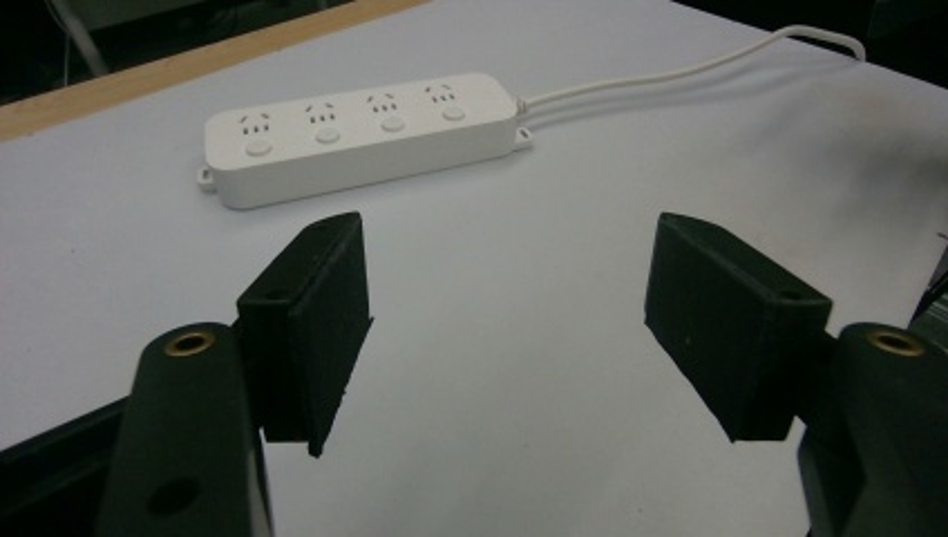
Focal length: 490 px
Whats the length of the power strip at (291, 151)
It's about 7.8 in long.
